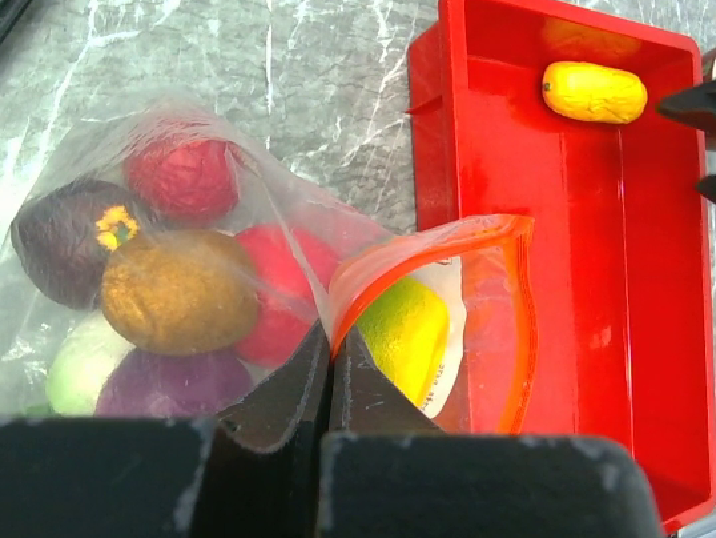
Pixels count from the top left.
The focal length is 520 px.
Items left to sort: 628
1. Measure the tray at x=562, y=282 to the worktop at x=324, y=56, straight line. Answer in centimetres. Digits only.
29.5
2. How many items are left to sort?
628 items
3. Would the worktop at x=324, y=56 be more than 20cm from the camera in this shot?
yes
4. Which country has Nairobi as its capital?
Kenya
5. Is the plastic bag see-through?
Yes, it is
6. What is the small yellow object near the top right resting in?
A red tray
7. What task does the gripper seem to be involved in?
It seems to be moving toy fruits and vegetables between a clear bag and a red bin.
